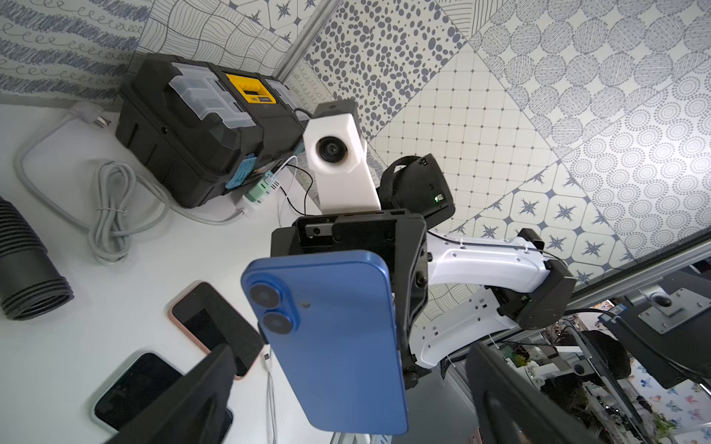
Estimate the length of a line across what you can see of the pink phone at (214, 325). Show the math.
True span ≈ 14.8 cm
Endpoints: (184, 296), (253, 364)
Apparent span = √((253 - 184)² + (364 - 296)²) = 97 px
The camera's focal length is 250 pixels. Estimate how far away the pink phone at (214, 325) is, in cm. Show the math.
Distance from the camera = focal length × true span / apparent span = 250 × 14.8 / 97 = 38.1 cm
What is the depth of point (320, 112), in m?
0.17
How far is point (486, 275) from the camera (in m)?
0.34
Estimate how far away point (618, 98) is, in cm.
56.0
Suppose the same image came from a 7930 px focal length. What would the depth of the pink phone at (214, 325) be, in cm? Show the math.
Distance from the camera = focal length × true span / apparent span = 7930 × 14.8 / 97 = 1209.9 cm
